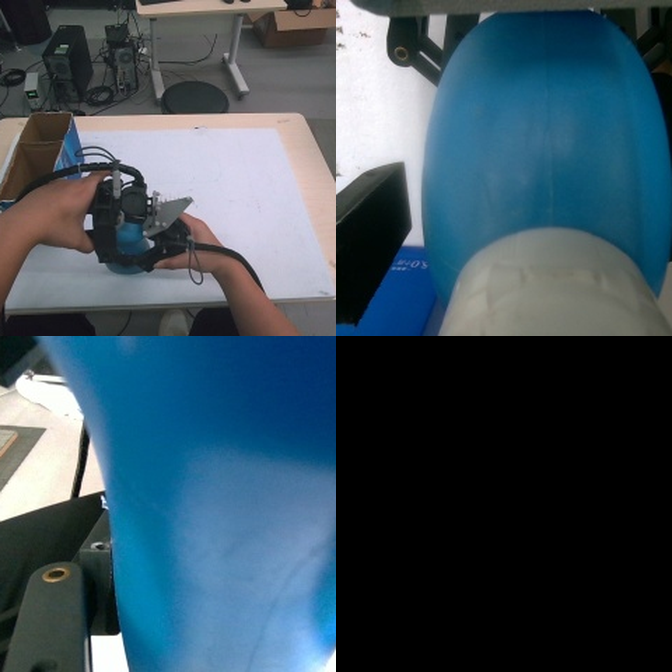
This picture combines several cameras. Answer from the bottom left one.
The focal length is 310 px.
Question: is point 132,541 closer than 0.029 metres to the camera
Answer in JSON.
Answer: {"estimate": false}

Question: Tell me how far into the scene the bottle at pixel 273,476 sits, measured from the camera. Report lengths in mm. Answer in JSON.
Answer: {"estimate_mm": 43}

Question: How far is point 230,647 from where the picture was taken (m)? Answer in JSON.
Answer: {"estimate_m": 0.067}

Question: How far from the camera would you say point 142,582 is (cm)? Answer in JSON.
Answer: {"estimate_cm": 6.4}

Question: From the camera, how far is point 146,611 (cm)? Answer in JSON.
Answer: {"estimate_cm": 6.8}

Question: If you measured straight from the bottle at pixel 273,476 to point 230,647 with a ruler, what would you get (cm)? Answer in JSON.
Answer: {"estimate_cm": 4.3}

